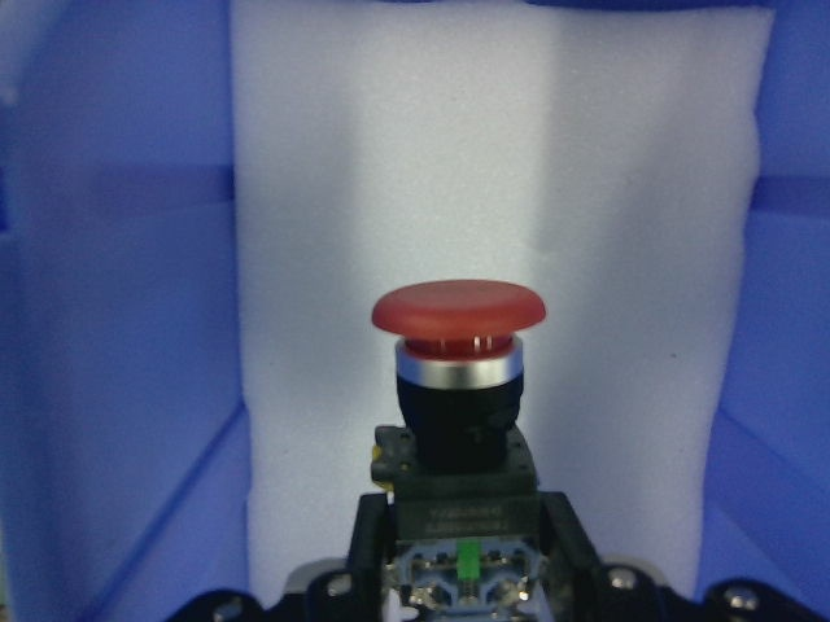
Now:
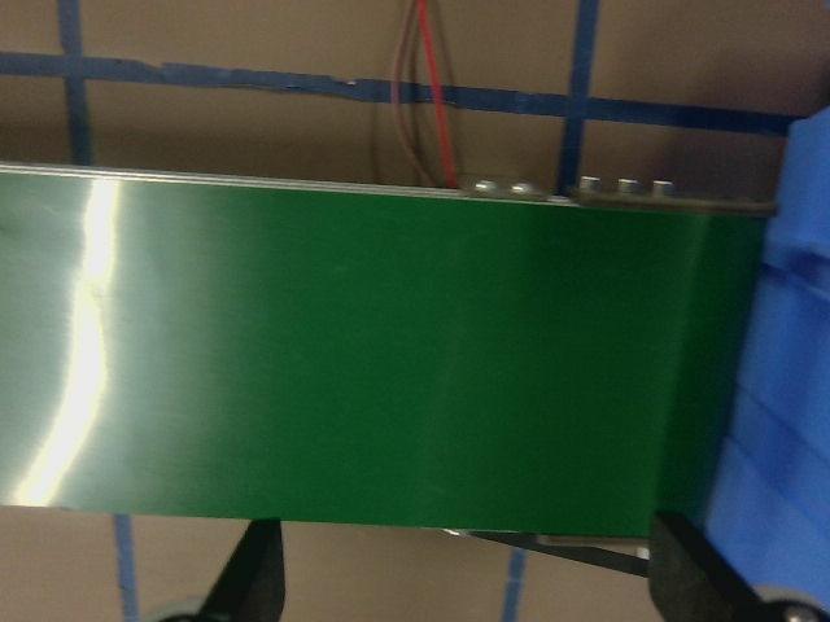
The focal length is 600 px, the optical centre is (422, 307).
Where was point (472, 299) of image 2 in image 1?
out of view
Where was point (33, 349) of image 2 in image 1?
out of view
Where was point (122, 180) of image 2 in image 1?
out of view
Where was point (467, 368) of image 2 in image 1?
out of view
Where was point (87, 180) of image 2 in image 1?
out of view
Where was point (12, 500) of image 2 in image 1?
out of view
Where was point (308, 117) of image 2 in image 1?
out of view
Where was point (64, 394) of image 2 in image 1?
out of view
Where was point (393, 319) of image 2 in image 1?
out of view
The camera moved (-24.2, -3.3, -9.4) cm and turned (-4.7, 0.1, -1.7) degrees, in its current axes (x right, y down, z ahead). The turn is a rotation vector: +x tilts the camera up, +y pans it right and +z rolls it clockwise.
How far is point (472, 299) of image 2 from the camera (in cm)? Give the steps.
In image 1: out of view, so can't triangulate
Depth by eye ≈ 24.2 cm
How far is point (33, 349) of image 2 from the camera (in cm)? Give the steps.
In image 1: out of view, so can't triangulate
Depth by eye ≈ 24.5 cm
